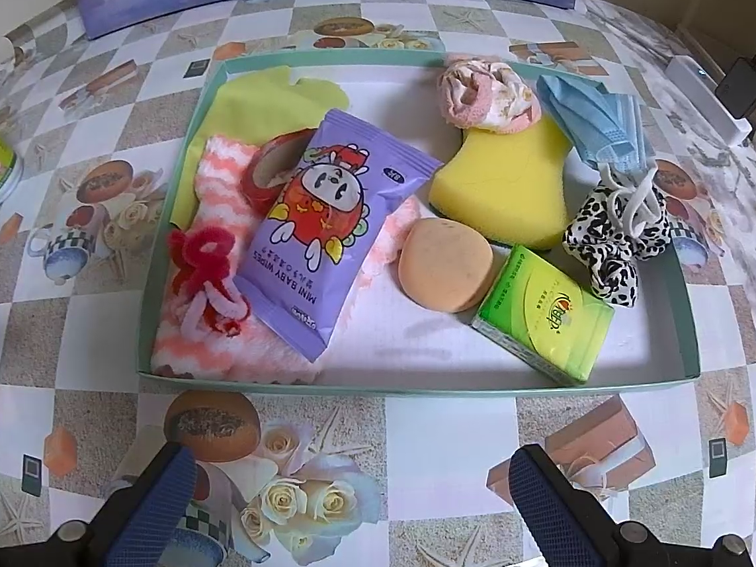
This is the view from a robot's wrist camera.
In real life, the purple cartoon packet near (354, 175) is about 10.0 cm long.
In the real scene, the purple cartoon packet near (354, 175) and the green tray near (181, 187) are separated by 11.3 cm, point to point.
